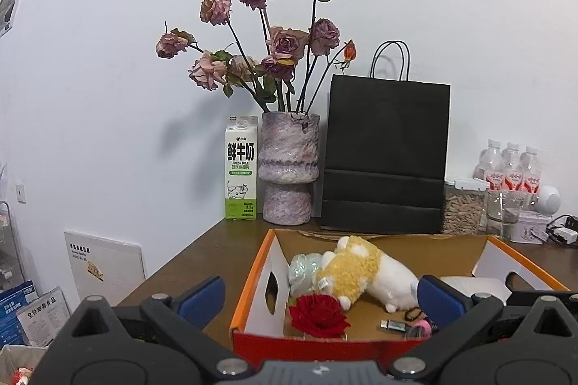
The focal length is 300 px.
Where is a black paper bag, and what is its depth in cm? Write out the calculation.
Location: (388, 128)
Edge pixels: (325, 151), (445, 161)
Apparent size = sqrt((445 - 325)^2 + (161 - 151)^2) = 120 px
Physical size ≈ 25.2 cm
Depth = focal length * physical size / apparent size = 300 * 25.2 / 120 = 63.0 cm
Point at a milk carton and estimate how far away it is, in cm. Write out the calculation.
Location: (242, 128)
Edge pixels: (240, 219), (241, 116)
Apparent size = sqrt((241 - 240)^2 + (219 - 116)^2) = 103 px
Physical size ≈ 23.4 cm
Depth = focal length * physical size / apparent size = 300 * 23.4 / 103 = 68.2 cm
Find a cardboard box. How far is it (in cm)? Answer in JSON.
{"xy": [260, 298], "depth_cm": 25.9}
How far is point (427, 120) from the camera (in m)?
0.583
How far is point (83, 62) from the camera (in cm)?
72.2
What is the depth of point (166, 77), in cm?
72.0
